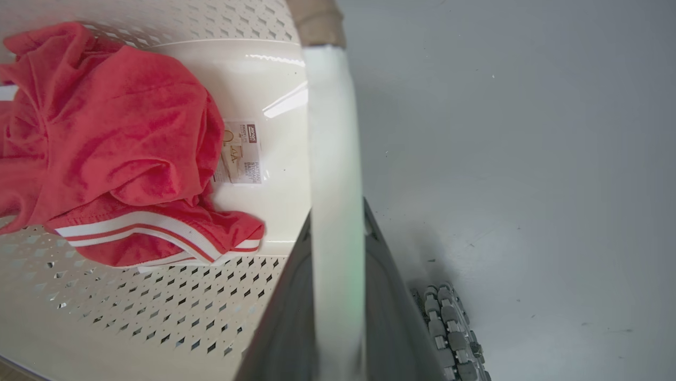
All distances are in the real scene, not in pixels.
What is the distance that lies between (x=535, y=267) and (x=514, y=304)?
51 millimetres

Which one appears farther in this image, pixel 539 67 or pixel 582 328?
pixel 582 328

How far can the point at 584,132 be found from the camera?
0.261 metres

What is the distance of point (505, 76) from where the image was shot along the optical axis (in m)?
0.247

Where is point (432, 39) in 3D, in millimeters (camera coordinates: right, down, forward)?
(89, -144, 247)

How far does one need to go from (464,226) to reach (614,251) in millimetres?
186

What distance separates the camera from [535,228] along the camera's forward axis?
28.6cm

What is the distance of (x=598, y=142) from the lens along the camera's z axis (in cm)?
26.5

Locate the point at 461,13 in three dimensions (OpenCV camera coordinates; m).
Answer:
(0.115, -0.165, 0.239)

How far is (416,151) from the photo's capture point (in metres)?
0.282

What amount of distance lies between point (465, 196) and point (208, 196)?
26.5 centimetres

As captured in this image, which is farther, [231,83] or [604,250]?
[604,250]

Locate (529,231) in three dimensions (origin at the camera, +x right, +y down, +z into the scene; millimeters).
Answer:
(209, 45, 286)

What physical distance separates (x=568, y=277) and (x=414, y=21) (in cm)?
32.7

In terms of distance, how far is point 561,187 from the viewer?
27.7 cm

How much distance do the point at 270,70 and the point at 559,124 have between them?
0.930ft

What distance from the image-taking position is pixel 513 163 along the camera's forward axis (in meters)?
0.270

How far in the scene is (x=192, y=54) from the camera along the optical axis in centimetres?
22.1

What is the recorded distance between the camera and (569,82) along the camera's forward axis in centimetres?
24.5

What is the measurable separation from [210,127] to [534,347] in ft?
1.449
